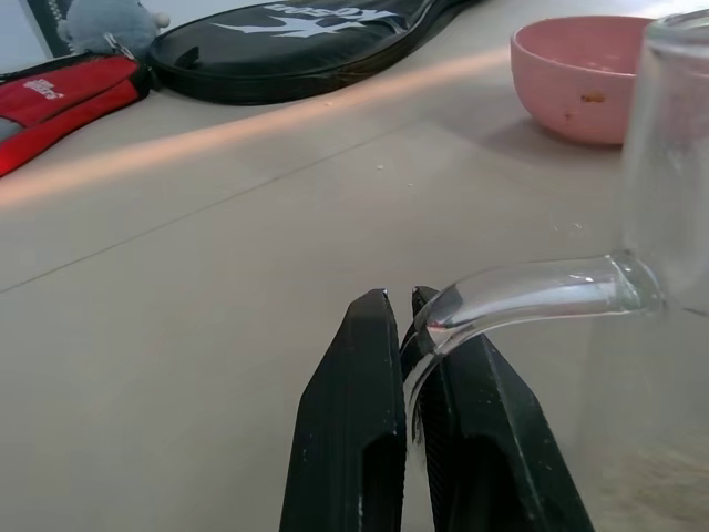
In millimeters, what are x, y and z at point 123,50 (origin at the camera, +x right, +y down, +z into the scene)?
(-214, -198, 400)

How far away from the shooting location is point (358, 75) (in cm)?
38.1

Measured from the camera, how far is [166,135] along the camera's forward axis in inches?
12.65

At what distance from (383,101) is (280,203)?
0.155 meters

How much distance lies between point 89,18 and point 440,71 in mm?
324

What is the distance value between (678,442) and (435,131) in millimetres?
240

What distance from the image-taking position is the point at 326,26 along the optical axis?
1.387 feet

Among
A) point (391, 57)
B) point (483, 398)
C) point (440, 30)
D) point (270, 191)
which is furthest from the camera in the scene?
point (440, 30)

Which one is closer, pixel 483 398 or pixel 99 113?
pixel 483 398

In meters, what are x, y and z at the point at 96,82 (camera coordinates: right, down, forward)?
(-0.210, -0.149, 0.352)

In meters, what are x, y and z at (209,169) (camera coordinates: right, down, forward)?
(-0.095, -0.063, 0.285)

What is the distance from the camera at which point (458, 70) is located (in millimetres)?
403

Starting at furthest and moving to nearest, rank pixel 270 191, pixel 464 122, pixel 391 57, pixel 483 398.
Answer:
1. pixel 391 57
2. pixel 464 122
3. pixel 270 191
4. pixel 483 398

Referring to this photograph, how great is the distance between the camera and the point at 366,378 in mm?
65

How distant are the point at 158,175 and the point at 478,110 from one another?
0.234m

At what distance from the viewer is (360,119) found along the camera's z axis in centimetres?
33.2

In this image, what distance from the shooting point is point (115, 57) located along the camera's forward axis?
1.263ft

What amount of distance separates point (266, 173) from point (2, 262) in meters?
0.147

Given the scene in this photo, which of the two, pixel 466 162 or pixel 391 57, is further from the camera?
pixel 391 57

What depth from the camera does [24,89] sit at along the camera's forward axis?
0.339 meters

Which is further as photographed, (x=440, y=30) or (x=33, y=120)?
(x=440, y=30)

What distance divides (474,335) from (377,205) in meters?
0.180

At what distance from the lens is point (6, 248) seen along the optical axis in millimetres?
229
